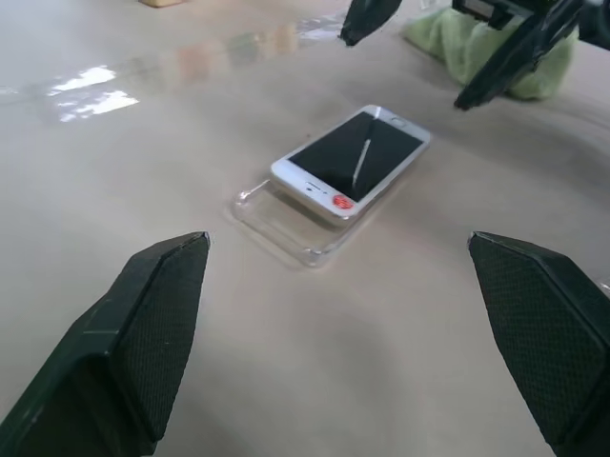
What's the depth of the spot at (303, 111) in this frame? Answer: 280 millimeters.
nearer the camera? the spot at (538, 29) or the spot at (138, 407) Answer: The spot at (138, 407).
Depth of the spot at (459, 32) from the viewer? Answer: 350 millimeters.
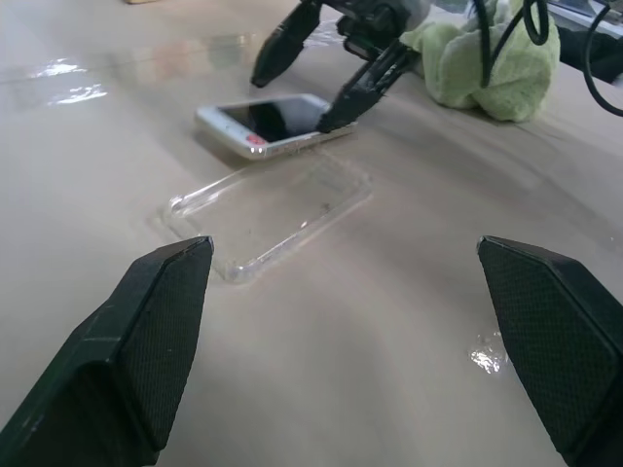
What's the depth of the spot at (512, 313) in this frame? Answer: 85 millimeters.
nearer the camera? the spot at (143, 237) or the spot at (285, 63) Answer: The spot at (143, 237).
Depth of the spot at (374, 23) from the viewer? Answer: 257 millimeters.
